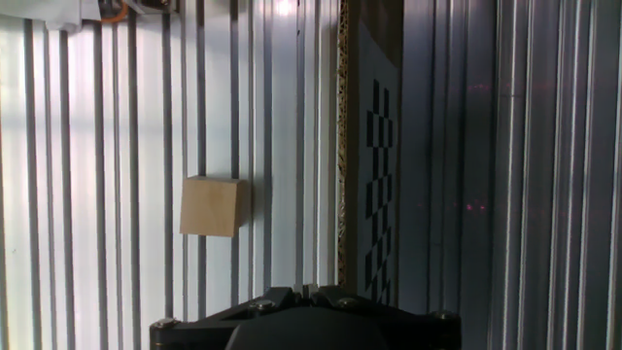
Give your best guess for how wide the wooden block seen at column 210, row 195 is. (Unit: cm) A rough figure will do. 6 cm
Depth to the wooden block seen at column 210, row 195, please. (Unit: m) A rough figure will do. 0.48 m
